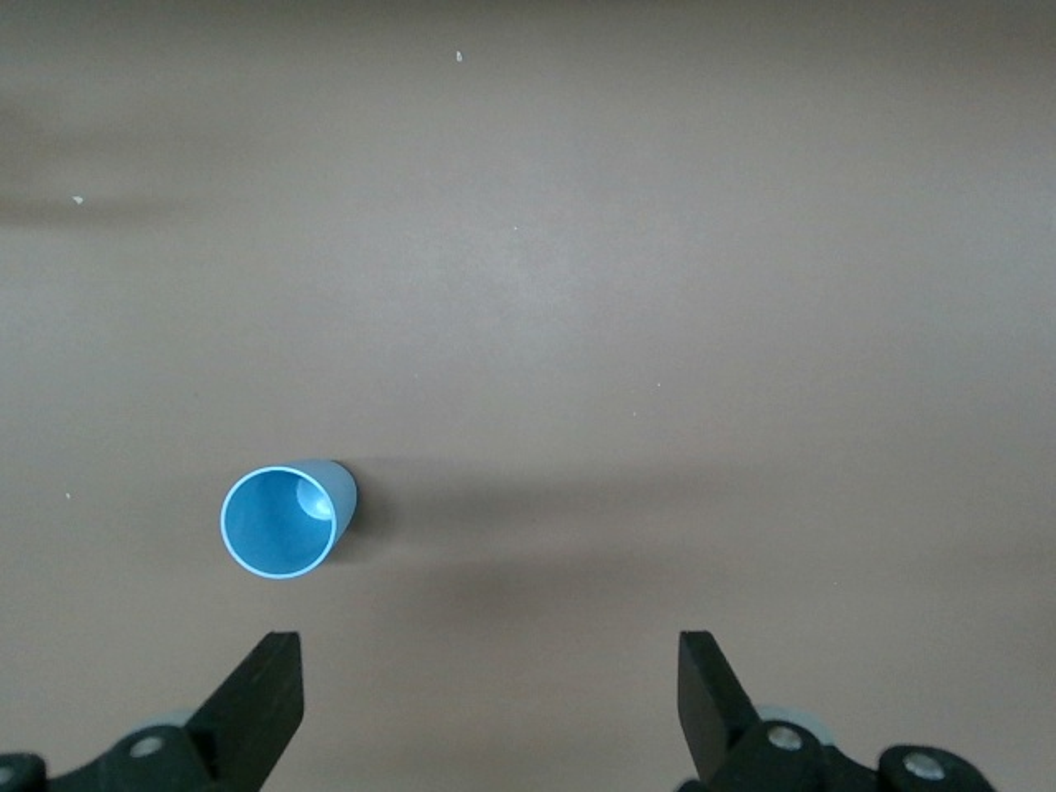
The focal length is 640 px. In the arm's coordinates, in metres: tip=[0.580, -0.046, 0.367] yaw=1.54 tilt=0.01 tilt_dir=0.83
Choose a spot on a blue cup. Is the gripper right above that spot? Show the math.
Blue cup: at (287, 512)
Spot straight below the gripper: (519, 435)
Offset right in the picture ≈ -0.185 m
Offset up in the picture ≈ -0.054 m
Picture right, in the arm's axes = (cos(yaw), sin(yaw)) = (cos(1.54), sin(1.54)) = (0.031, 1.000)
Picture up, in the arm's axes = (-sin(yaw), cos(yaw)) = (-1.000, 0.031)
Move = offset right * picture right + offset up * picture up = -0.185 * (0.031, 1.000) + (-0.054) * (-1.000, 0.031) = (0.048, -0.187) m
Target = tip + move = (0.580, -0.046) + (0.048, -0.187) = (0.628, -0.233) m
Length of the move = sqrt(0.048^2 + (-0.187)^2) = 0.193 m
Lined up (within 0.02 m)? 0.193 >= 0.02, so no
